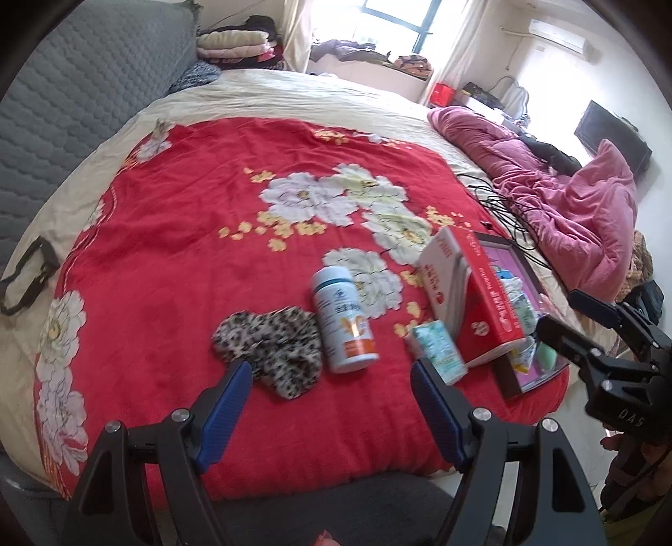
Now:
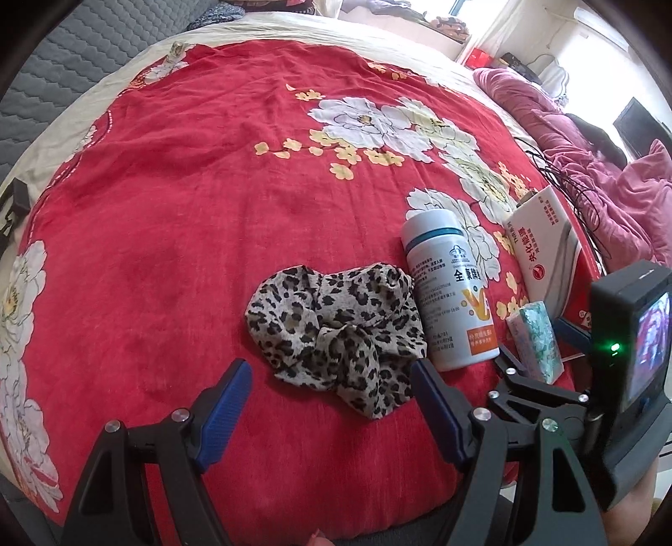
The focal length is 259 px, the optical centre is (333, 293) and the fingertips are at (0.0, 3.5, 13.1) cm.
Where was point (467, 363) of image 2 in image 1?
[343, 364]
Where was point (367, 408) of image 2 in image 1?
[278, 388]
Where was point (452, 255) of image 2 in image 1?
[335, 296]
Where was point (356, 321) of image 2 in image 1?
[272, 340]
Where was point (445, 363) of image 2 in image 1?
[333, 364]
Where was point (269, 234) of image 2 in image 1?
[227, 293]
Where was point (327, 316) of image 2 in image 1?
[256, 337]
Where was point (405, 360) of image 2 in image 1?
[305, 363]
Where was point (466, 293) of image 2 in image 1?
[343, 320]
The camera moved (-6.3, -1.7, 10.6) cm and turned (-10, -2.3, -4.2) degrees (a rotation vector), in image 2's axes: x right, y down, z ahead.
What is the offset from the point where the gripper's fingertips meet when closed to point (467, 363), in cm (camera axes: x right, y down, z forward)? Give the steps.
Same point in image 1: (343, 364)
Lens distortion: too large to triangulate
Depth by eye ≈ 13.5 cm
Right of the camera ≈ 8.0 cm
Down from the camera ≈ 4.2 cm
Offset = (right, down, depth) - fingertips = (8.0, 4.2, 13.5) - (0.0, 3.5, 13.1) = (8.0, 0.7, 0.4) cm
Would the fingertips close on that exact spot? no
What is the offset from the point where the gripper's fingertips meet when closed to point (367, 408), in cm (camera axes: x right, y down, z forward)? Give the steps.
Same point in image 1: (278, 388)
Lens distortion: too large to triangulate
Depth by eye ≈ 12.4 cm
Right of the camera ≈ 1.8 cm
Down from the camera ≈ 5.9 cm
Offset = (right, down, depth) - fingertips = (1.8, 5.9, 12.4) - (0.0, 3.5, 13.1) = (1.8, 2.4, -0.7) cm
Would the fingertips close on that exact spot? no
